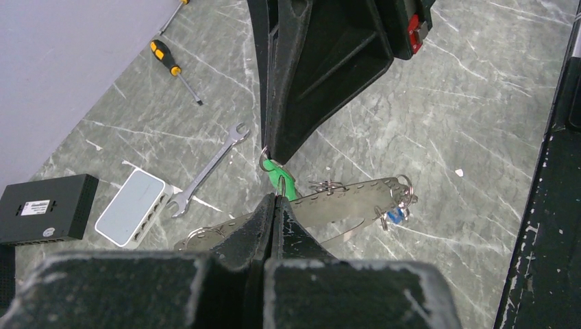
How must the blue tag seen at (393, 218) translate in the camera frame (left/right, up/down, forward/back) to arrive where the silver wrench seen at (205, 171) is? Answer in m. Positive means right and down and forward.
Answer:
-0.247, -0.053, +0.094
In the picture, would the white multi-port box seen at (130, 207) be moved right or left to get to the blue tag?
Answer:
right
